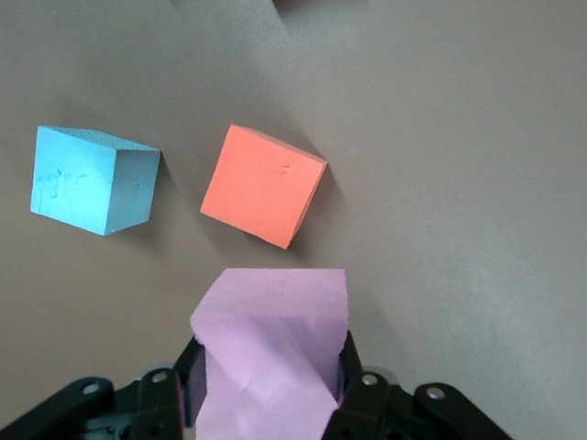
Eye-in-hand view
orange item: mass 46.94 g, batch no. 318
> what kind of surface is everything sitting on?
plain grey surface
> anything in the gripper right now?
Yes, it has a light purple block between its fingers.
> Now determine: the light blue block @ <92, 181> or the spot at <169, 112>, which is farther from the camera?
the spot at <169, 112>
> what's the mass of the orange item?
46.94 g
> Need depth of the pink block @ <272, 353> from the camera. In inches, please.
5.4 in
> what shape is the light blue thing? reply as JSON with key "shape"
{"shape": "cube"}
